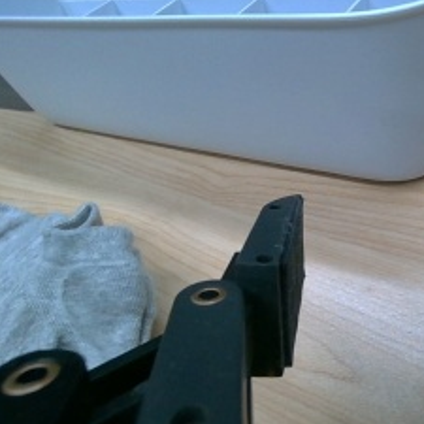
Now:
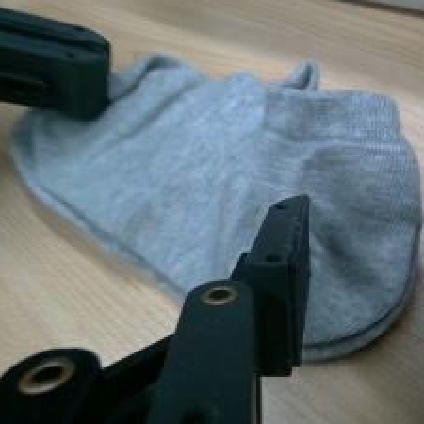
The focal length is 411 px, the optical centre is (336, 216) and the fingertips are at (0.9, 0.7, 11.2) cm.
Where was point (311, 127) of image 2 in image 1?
[68, 255]
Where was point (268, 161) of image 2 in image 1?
[43, 283]
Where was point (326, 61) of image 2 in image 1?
[133, 195]
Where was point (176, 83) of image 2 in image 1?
out of view
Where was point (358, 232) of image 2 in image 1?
[100, 326]
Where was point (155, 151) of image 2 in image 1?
out of view
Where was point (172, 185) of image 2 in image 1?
out of view
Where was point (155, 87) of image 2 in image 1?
out of view
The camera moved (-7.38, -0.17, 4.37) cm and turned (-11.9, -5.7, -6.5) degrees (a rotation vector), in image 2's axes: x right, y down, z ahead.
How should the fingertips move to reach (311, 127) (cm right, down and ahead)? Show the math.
In image 1: (68, 255)
Lens distortion: small
With the camera's turn undone = (68, 255) rotated by (11.9, 5.7, 6.5) degrees = (123, 143)
Shift in x = 123 - 311 = -188 px
Pixels from centre = 123 - 336 = -213 px
Depth = (focal length · move right - pixels from centre · move ahead) / shift = (411 · (-7.38) - (-213) · 4.37) / (-188) = (-3033.18 - (-930.81)) / (-188) = -2102.37 / (-188) = 11.2 cm
Right of the camera = (x - centre x) · depth / focal length = (311 - 336) · 11.2 / 411 = -0.7 cm
Down from the camera = (y - centre y) · depth / focal length = (127 - 216) · 11.2 / 411 = -2.4 cm
Offset = (right, down, depth) - fingertips = (-0.7, -2.4, 11.2) - (0.9, 0.7, 11.2) = (-1.6, -3.1, 0.0) cm
Would the fingertips close on that exact spot? no
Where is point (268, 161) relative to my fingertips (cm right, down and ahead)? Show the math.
In image 1: (43, 283)
Lens distortion: small
With the camera's turn undone = (43, 283) rotated by (11.9, 5.7, 6.5) degrees = (101, 167)
Shift in x = 101 - 268 = -167 px
Pixels from centre = 101 - 336 = -235 px
Depth = (focal length · move right - pixels from centre · move ahead) / shift = (411 · (-7.38) - (-235) · 4.37) / (-167) = (-3033.18 - (-1026.95)) / (-167) = -2006.23 / (-167) = 12.0 cm
Right of the camera = (x - centre x) · depth / focal length = (268 - 336) · 12.0 / 411 = -2.0 cm
Down from the camera = (y - centre y) · depth / focal length = (161 - 216) · 12.0 / 411 = -1.6 cm
Offset = (right, down, depth) - fingertips = (-2.0, -1.6, 12.0) - (0.9, 0.7, 11.2) = (-2.9, -2.3, 0.8) cm
Would the fingertips close on that exact spot? no
